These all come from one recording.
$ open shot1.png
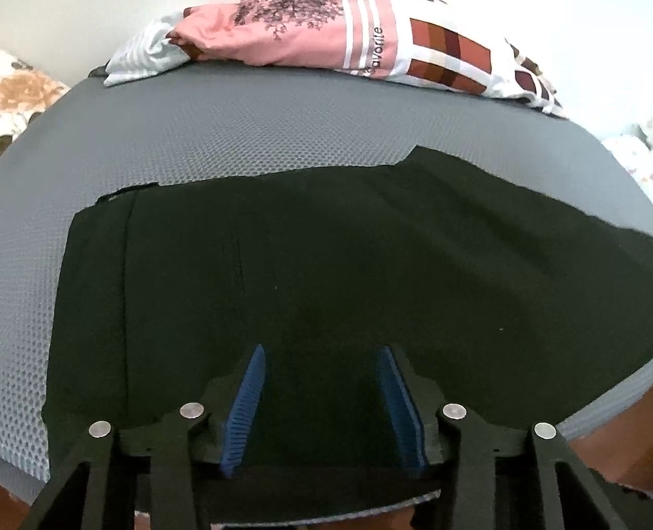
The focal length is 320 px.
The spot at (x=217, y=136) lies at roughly 28.0 centimeters from the camera.
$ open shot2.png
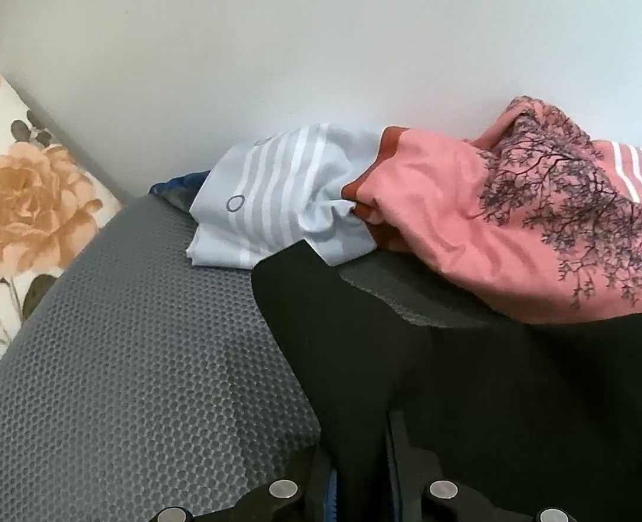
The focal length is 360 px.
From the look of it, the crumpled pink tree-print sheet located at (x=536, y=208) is 25.2 centimeters from the camera.
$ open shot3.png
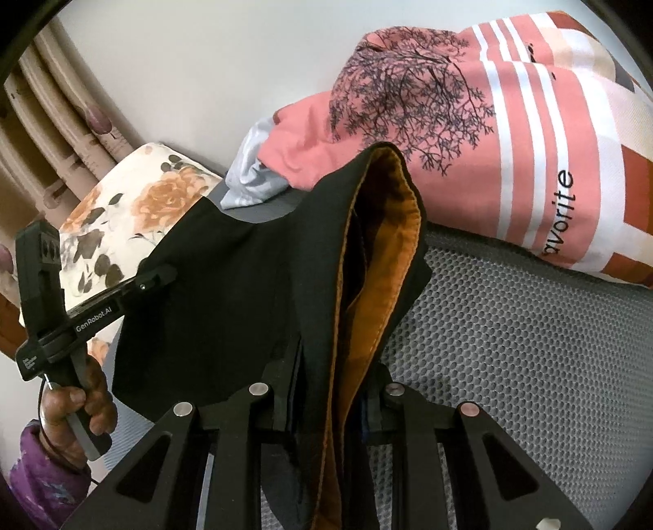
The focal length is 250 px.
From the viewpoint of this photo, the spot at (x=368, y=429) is 6.5 centimeters away.
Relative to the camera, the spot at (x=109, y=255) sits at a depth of 37.3 centimeters.
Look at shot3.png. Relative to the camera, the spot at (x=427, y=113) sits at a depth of 14.6 centimeters.
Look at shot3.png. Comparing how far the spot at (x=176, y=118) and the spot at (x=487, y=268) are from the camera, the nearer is the spot at (x=487, y=268).
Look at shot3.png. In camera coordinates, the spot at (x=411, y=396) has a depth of 7.4 centimeters.
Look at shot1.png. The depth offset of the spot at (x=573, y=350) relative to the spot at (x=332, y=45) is -20.4 centimeters.
